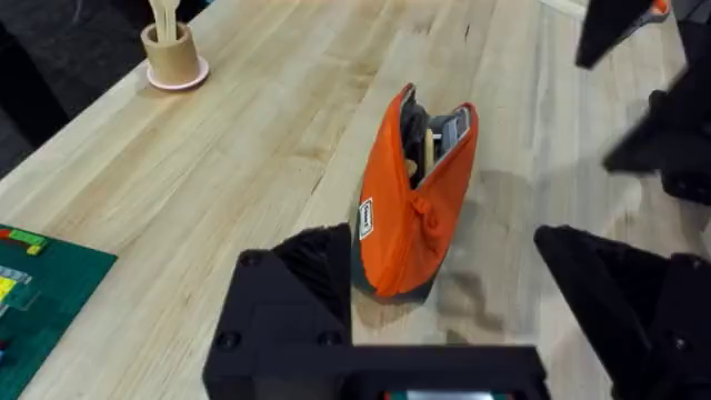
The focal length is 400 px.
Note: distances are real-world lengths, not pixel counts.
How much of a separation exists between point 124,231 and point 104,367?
0.434 feet

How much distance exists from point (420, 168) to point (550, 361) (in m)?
0.213

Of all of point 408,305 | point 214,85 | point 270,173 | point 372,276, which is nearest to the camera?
point 372,276

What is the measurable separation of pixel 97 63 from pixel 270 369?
2232 mm

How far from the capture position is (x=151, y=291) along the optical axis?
1.201 ft

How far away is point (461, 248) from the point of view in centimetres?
41.2

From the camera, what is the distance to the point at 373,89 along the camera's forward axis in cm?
56.1

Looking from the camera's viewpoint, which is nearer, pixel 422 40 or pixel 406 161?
pixel 406 161

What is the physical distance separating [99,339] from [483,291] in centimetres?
34.1

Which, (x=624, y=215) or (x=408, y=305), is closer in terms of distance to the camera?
(x=408, y=305)

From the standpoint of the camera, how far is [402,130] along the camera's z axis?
0.439 meters

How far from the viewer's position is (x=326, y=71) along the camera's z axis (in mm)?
580

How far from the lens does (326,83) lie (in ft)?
1.844

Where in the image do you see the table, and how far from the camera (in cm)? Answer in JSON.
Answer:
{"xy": [256, 145], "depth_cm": 48.5}

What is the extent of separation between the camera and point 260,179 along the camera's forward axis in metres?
0.453

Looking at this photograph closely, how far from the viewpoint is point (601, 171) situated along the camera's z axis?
0.488 metres

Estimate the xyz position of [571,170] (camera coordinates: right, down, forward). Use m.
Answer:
(0.264, -0.040, 0.487)

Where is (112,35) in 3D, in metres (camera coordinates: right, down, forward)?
(-1.203, -0.849, 2.030)
